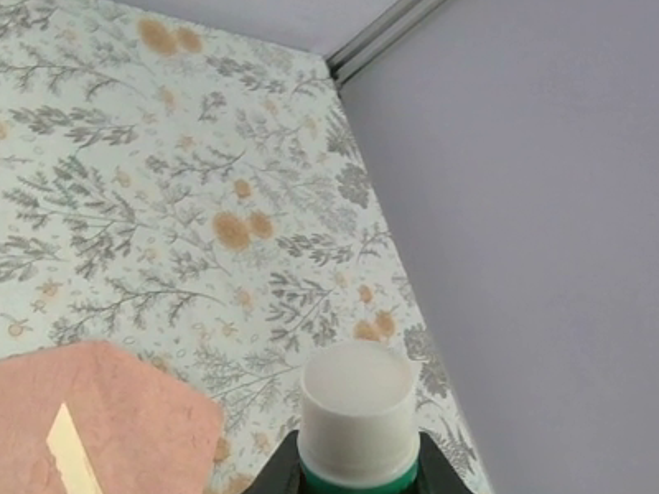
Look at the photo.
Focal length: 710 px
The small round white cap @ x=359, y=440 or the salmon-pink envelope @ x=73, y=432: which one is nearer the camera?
small round white cap
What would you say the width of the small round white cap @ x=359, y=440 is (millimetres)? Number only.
17
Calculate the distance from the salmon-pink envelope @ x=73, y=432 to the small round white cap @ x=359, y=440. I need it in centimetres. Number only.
42.5
